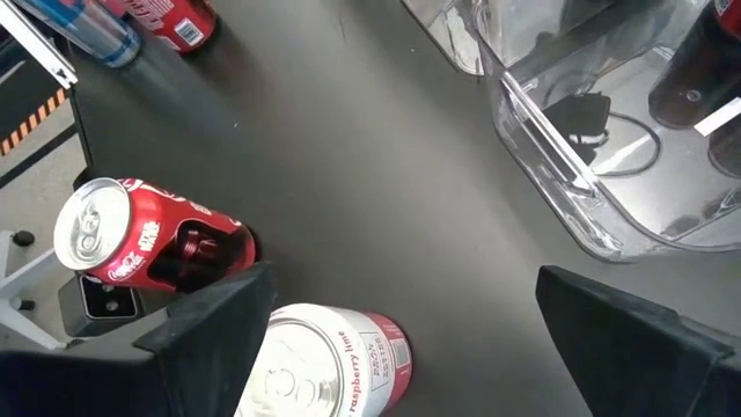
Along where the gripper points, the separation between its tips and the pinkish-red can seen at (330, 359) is 2.9 cm.
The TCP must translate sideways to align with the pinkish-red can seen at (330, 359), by 2.7 cm to the left.
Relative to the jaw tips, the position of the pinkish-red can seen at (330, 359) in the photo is lower.
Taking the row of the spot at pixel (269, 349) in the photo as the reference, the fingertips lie above it.
